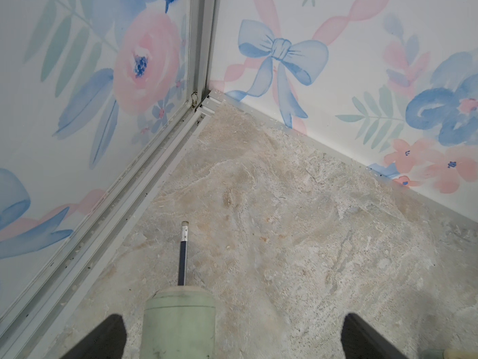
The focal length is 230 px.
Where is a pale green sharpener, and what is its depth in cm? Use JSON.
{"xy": [176, 349], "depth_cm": 15.2}
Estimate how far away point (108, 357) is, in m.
0.081
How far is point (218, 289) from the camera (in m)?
0.260
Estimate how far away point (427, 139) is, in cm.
36.2
